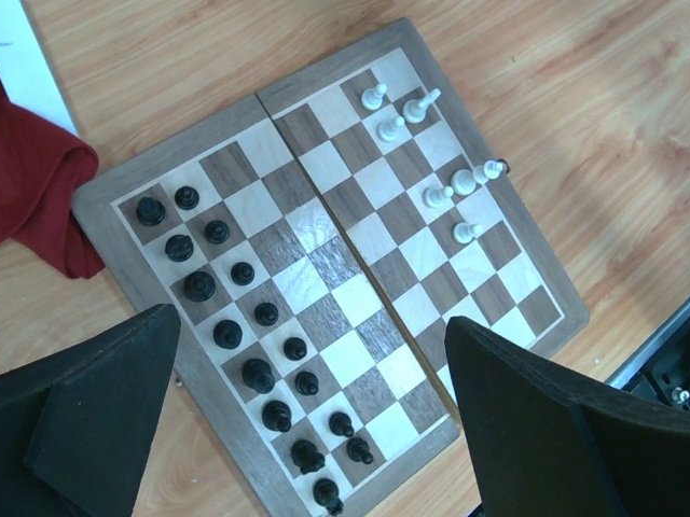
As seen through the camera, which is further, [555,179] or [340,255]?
[555,179]

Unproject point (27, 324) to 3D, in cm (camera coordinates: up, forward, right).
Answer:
(-4.3, 28.7, -20.7)

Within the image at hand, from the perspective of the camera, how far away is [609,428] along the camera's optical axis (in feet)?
0.227

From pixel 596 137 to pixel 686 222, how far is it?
4.97 inches

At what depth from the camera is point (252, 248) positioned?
0.311 meters

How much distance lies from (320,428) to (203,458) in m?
0.085

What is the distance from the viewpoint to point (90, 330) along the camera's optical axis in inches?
11.77

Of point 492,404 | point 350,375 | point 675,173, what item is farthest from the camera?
point 675,173

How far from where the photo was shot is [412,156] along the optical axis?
1.169ft

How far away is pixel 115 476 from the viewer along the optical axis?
10.2cm

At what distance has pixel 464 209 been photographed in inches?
14.42

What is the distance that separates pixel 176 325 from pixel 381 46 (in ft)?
0.957

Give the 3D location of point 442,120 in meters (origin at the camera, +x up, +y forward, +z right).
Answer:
(0.108, 0.368, 0.075)

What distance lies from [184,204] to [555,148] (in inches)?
12.95

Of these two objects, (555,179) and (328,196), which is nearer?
(328,196)

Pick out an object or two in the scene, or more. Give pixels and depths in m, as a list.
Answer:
- chessboard (321,275): 0.325 m

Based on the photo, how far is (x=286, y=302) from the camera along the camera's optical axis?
315 millimetres

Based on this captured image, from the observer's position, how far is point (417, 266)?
348mm
